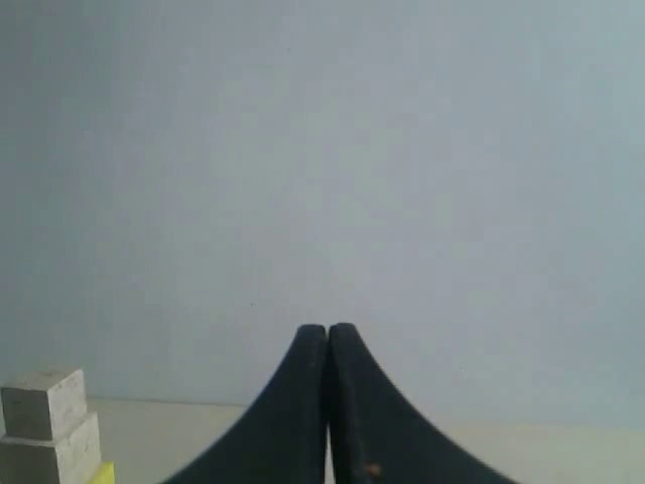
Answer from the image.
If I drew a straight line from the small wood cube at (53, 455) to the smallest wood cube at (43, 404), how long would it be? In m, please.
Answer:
0.036 m
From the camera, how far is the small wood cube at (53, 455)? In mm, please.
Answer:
353 mm
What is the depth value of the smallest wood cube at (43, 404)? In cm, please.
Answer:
35.4 cm
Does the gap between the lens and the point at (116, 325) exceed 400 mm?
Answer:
yes
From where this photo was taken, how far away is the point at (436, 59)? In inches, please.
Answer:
25.2 in
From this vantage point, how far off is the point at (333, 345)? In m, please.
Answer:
0.103 m
